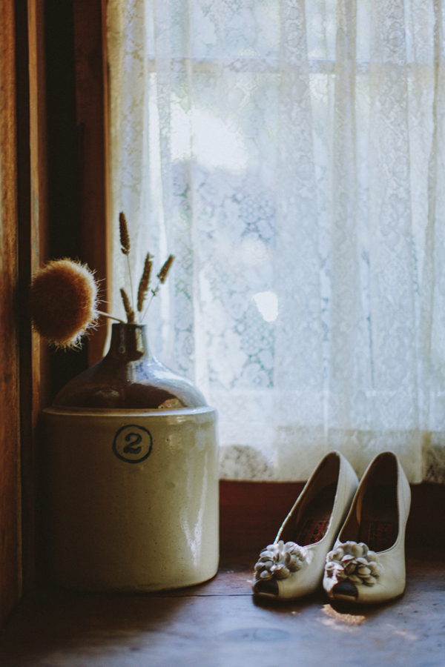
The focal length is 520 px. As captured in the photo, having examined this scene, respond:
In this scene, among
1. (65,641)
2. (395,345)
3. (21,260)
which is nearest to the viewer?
(65,641)

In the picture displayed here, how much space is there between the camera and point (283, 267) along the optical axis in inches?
37.1

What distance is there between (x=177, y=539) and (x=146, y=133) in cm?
70

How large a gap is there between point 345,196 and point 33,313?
1.89 feet

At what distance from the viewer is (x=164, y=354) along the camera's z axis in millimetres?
962

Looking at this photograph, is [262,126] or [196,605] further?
[262,126]

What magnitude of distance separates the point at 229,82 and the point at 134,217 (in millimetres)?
306

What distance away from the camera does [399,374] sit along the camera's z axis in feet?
3.06

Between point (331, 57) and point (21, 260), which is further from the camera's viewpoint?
point (331, 57)

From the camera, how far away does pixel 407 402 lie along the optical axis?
93 cm

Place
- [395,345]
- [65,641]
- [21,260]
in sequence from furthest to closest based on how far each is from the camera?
1. [395,345]
2. [21,260]
3. [65,641]

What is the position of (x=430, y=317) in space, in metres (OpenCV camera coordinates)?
(0.38, -0.03, 0.94)

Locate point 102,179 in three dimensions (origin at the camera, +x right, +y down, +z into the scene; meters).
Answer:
(-0.23, -0.29, 0.99)

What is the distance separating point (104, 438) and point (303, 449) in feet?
1.27

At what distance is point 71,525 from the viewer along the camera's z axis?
0.73m

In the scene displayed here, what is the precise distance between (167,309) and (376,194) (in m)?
0.44

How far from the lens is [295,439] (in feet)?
3.08

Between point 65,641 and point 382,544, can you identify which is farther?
point 382,544

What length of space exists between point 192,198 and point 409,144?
1.32 feet

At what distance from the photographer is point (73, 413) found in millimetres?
748

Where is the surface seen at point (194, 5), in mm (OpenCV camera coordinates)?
(-52, -608, 964)

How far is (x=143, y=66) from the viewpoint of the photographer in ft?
3.13

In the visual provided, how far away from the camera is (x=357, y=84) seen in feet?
3.19
